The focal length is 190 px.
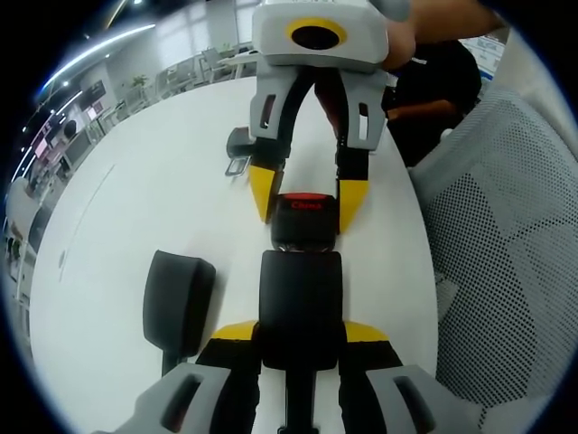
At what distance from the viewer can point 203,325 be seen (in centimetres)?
11.8

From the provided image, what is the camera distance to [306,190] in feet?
0.604

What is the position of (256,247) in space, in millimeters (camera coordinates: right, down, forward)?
(-32, 15, 153)

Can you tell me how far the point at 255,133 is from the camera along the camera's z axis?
13.1 centimetres

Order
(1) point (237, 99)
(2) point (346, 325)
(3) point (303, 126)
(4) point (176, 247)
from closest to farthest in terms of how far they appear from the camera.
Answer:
(2) point (346, 325)
(4) point (176, 247)
(3) point (303, 126)
(1) point (237, 99)

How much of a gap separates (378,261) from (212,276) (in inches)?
5.23

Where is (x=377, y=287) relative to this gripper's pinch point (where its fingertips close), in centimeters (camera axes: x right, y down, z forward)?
(6.1, -1.3, 1.8)

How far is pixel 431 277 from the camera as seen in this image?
13.4 cm

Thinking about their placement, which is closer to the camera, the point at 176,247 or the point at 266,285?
the point at 266,285

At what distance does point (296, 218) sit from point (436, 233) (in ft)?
0.535

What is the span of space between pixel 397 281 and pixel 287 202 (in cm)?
10.9

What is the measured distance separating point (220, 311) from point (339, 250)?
0.104m

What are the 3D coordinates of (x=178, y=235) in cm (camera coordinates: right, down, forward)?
(-11.2, 0.7, 15.9)

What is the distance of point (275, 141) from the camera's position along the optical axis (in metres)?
0.132

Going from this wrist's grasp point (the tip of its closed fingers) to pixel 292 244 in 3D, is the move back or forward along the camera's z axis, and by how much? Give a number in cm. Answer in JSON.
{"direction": "forward", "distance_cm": 2.3}

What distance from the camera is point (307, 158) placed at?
20.9 cm

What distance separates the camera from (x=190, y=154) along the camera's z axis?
0.226 m

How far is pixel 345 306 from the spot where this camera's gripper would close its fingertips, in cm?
3.5

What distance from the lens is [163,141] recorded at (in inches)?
10.18

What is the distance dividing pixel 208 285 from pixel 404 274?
156mm

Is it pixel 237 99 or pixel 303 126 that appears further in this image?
pixel 237 99

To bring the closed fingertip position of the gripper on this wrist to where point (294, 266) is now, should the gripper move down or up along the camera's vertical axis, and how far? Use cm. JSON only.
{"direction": "up", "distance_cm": 3.7}

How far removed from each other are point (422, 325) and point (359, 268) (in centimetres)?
7.5

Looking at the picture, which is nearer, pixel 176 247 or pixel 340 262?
pixel 340 262

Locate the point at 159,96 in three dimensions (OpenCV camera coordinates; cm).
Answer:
(-202.8, -197.8, 179.4)

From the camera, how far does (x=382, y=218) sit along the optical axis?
16.7 centimetres

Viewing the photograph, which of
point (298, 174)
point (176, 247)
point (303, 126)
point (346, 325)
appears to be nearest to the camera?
point (346, 325)
